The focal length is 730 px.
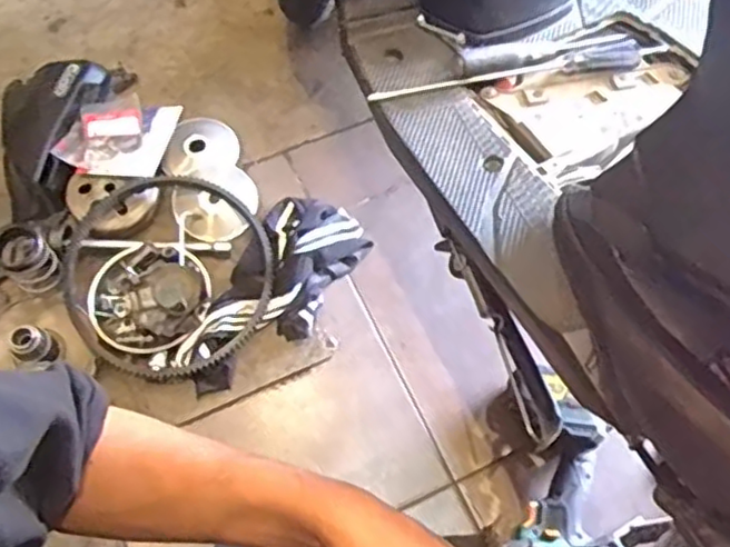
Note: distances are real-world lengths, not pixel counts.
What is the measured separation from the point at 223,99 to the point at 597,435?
0.754m

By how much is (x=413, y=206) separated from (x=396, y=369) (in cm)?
26.3

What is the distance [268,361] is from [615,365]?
21.19 inches

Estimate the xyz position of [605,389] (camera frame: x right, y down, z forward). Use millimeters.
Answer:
(179, 87, 542)

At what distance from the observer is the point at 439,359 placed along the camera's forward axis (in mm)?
980

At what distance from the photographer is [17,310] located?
3.162 ft

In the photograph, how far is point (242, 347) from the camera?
95.7cm

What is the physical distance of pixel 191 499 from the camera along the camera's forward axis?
0.425 metres

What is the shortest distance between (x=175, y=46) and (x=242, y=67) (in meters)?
0.121

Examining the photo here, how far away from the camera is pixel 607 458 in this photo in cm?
90.3

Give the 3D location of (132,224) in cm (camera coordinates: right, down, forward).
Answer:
(-33.2, -7.1, 104.5)

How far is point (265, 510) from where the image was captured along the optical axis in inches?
16.02

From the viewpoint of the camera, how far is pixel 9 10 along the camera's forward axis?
4.242 ft

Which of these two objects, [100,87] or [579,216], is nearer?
[579,216]

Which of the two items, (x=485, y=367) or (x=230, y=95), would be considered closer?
(x=485, y=367)

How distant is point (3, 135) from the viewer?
112.0 cm

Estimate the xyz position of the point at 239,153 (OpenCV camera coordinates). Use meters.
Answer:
(-0.190, -0.182, 1.109)

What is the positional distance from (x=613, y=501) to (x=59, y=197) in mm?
842

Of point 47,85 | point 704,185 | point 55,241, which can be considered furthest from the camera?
point 47,85

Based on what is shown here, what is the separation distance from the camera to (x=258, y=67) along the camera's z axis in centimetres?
120.2

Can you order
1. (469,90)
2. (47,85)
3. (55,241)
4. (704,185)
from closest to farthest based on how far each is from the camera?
(704,185) < (469,90) < (55,241) < (47,85)

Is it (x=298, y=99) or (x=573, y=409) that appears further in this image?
(x=298, y=99)

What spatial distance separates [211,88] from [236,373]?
1.628 feet
